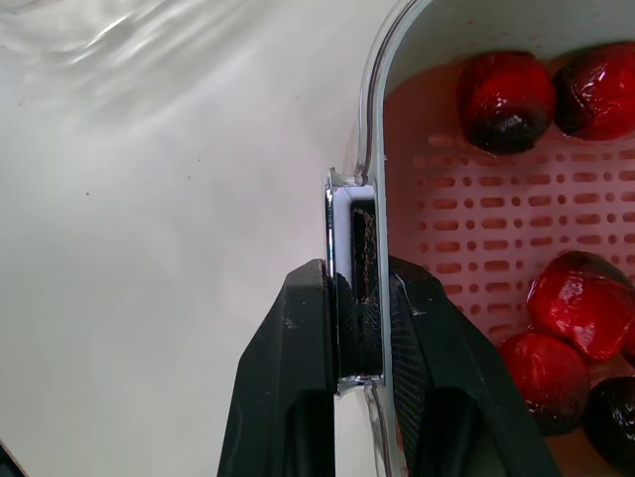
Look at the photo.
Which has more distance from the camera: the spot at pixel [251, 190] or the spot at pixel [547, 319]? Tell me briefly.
It's the spot at pixel [251, 190].

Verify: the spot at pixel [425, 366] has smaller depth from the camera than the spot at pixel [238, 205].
yes

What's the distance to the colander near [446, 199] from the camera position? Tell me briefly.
The depth is 132mm.

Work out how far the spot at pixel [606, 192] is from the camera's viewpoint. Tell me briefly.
Looks like 134mm.

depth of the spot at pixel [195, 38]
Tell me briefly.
Its depth is about 148mm.

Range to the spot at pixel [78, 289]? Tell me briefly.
142mm.

